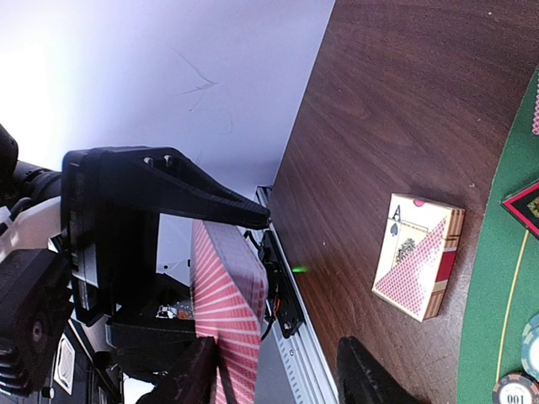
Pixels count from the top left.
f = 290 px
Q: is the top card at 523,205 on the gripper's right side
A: Yes
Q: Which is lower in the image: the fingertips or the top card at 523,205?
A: The fingertips
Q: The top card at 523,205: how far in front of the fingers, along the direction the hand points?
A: About 5.3 cm
